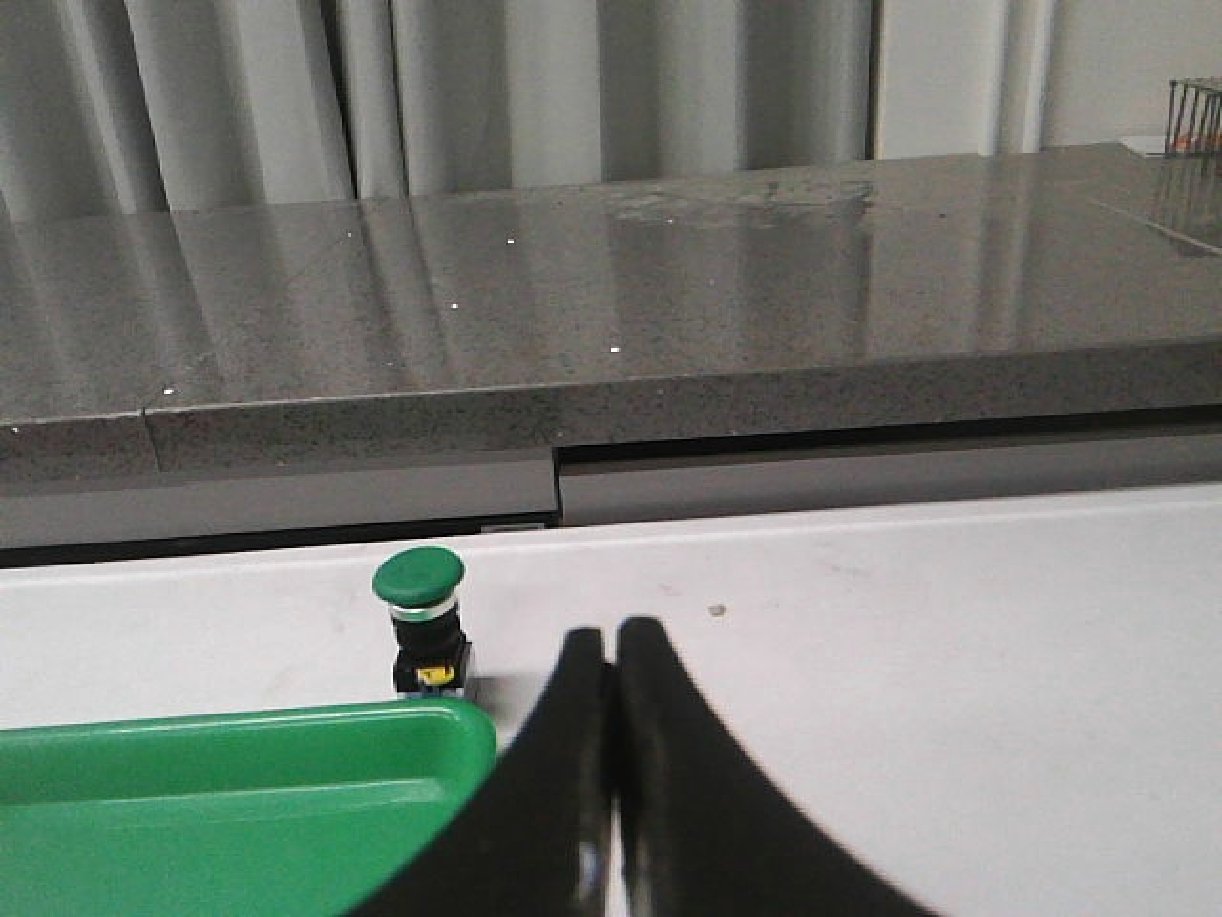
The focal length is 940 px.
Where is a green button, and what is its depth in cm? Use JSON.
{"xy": [417, 577], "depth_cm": 39.7}
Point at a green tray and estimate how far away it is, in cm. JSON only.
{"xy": [281, 810], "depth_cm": 39.0}
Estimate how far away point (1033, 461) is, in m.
0.570
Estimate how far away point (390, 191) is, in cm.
110.1
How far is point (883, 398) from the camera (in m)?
0.533
